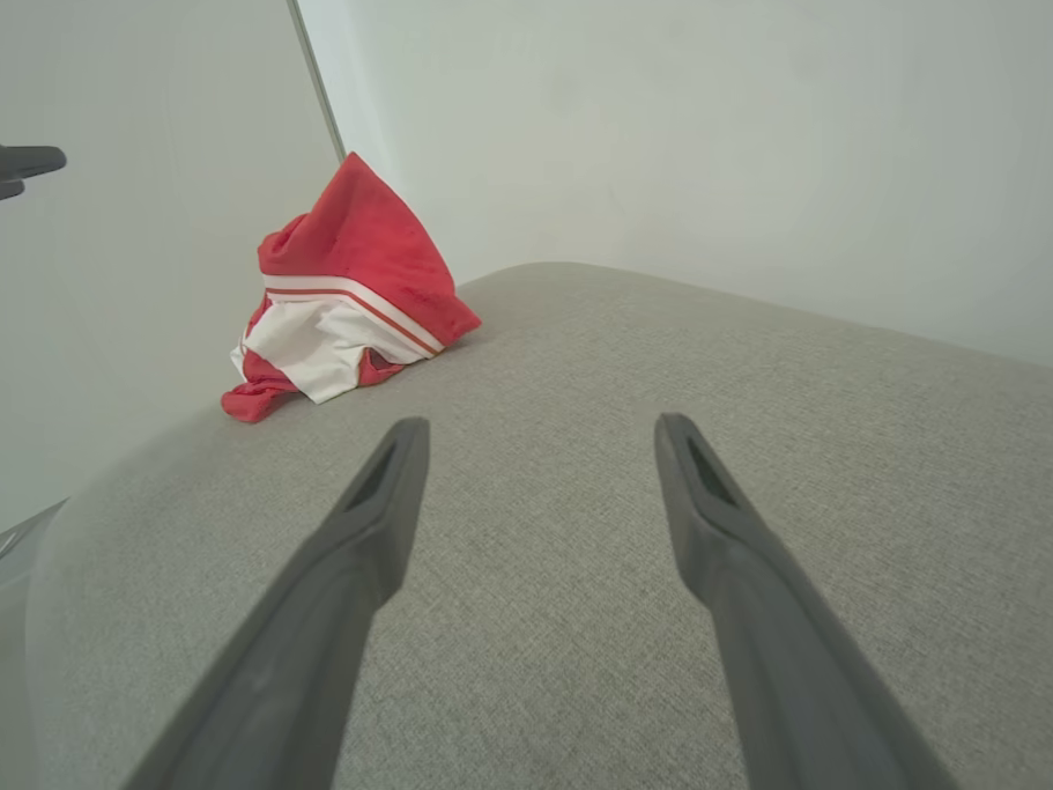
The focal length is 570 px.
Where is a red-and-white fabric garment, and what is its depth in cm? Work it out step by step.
Pixel: (363, 314)
Endpoints: (268, 235), (368, 385)
Size in pixels = √((368 - 268)² + (385 - 235)²) = 180 px
Real size ≈ 12.9 cm
Distance = focal length × real size / size in pixels = 570 × 12.9 / 180 = 40.9 cm
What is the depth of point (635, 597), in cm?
20.8
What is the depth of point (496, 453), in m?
0.296
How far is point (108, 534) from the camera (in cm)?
34.1
